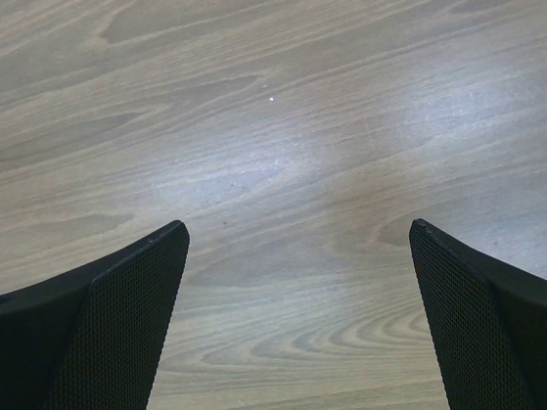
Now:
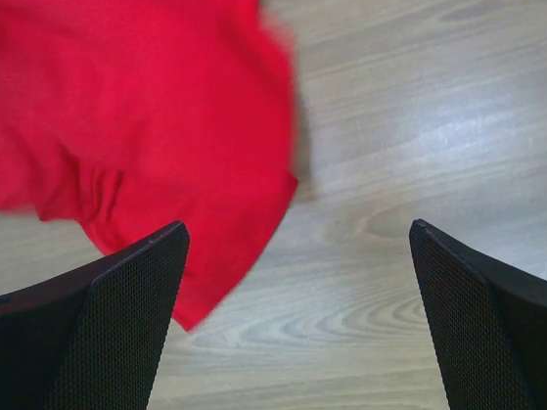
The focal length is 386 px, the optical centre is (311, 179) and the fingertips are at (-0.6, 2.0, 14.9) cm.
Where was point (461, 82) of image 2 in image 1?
[477, 79]
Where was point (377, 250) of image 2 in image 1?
[391, 259]
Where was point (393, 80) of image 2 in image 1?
[403, 79]
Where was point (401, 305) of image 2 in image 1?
[418, 316]
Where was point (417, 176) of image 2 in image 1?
[431, 181]
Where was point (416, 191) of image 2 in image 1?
[431, 196]
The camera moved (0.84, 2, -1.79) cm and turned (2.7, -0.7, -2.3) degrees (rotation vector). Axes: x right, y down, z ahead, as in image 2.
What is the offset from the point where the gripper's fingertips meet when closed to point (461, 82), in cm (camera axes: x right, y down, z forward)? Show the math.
In image 1: (477, 79)
Lens distortion: small
Without the rotation = (477, 79) rotated by (-2.7, 0.7, 2.3) degrees = (484, 104)
Parallax in x = 484 - 461 = 23 px
Pixels from centre = 484 - 311 = 173 px
Depth = (focal length * move right - pixels from centre * move ahead) / parallax = (386 * 0.84 - 173 * (-1.79)) / 23 = (324.24 - (-309.67)) / 23 = 633.91 / 23 = 27.6 cm
Right of the camera = (x - centre x) * depth / focal length = (461 - 311) * 27.6 / 386 = 10.7 cm
Down from the camera = (y - centre y) * depth / focal length = (82 - 179) * 27.6 / 386 = -6.9 cm
From the fingertips = (right, down, depth) - fingertips = (10.7, -6.9, 27.6) - (-0.6, 2.0, 14.9) = (11.3, -8.9, 12.7) cm
Between the fingers? no
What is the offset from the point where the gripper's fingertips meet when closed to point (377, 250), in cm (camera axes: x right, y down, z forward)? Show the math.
In image 1: (391, 259)
Lens distortion: small
Without the rotation = (391, 259) rotated by (-2.7, 0.7, 2.3) degrees = (393, 282)
Parallax in y = 282 - 250 = 32 px
Pixels from centre = 282 - 179 = 103 px
Depth = (focal length * move down - pixels from centre * move ahead) / parallax = (386 * 2 - 103 * (-1.79)) / 32 = (772 - (-184.37)) / 32 = 956.37 / 32 = 29.9 cm
Right of the camera = (x - centre x) * depth / focal length = (377 - 311) * 29.9 / 386 = 5.1 cm
Down from the camera = (y - centre y) * depth / focal length = (250 - 179) * 29.9 / 386 = 5.5 cm
From the fingertips = (right, down, depth) - fingertips = (5.1, 5.5, 29.9) - (-0.6, 2.0, 14.9) = (5.7, 3.5, 15.0) cm
Between the fingers? no
